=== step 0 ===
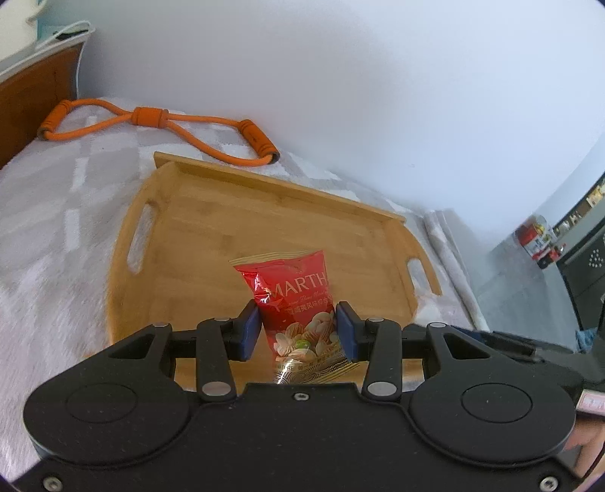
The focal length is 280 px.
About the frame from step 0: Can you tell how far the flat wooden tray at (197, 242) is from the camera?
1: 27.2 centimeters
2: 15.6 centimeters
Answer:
1
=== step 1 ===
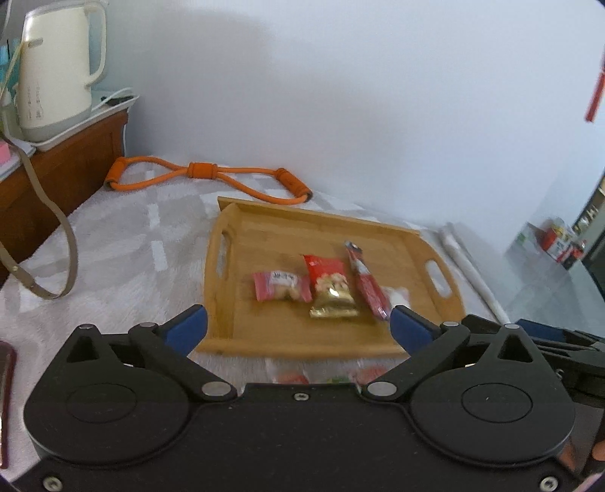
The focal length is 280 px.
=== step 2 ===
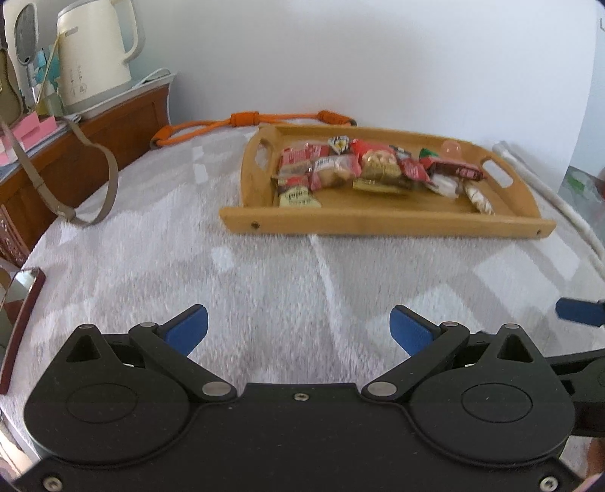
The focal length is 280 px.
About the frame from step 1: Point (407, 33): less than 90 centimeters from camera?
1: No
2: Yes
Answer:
2
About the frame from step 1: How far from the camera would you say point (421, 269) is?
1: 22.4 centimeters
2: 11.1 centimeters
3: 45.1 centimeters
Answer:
3
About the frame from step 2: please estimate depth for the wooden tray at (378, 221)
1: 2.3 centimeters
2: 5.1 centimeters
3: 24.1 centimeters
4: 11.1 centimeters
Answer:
3
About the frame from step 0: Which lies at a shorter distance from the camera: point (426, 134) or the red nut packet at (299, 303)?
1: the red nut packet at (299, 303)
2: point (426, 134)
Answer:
1
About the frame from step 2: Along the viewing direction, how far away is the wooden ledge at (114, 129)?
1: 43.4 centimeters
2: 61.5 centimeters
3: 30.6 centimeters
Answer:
1
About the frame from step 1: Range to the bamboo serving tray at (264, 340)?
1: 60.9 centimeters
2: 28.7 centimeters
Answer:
2
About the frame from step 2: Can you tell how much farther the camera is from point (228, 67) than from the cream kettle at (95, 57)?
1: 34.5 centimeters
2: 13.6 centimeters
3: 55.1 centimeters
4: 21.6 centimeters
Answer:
4
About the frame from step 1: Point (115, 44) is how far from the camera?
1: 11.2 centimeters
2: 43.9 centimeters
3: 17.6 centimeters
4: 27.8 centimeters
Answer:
2
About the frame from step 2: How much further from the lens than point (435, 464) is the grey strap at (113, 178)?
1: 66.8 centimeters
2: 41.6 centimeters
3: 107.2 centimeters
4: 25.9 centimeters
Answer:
4
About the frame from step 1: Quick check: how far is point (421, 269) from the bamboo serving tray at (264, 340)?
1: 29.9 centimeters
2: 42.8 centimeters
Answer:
1
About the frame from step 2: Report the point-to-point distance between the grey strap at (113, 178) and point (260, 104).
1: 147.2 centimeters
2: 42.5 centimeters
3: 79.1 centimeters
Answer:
2
